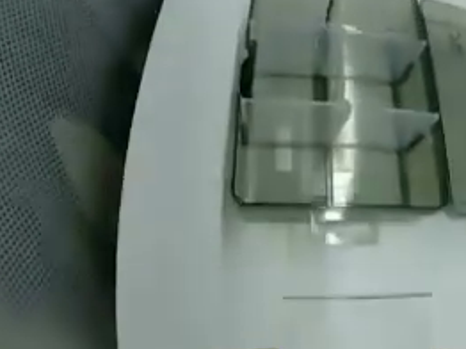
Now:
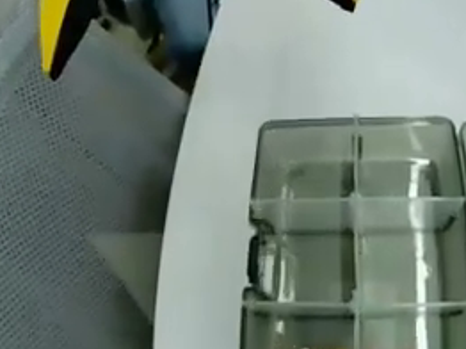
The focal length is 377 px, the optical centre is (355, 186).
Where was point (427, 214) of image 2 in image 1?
[392, 60]
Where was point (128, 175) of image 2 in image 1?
[110, 27]
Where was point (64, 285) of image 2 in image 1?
[37, 122]
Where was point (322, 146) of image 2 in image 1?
[303, 5]
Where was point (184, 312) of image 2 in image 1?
[159, 144]
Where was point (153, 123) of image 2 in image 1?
out of view
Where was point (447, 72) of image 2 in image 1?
out of view
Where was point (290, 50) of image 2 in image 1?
out of view
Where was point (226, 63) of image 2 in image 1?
out of view
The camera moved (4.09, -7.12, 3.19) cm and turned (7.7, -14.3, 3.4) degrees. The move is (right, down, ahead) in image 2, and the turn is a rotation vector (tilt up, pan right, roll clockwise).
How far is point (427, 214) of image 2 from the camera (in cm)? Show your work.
Same point in image 1: (392, 60)
Lens distortion: too large to triangulate
Depth by eye ~ 20.9 cm
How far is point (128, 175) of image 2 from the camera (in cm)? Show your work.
Same point in image 1: (110, 27)
Lens distortion: too large to triangulate
Depth by eye ~ 25.2 cm
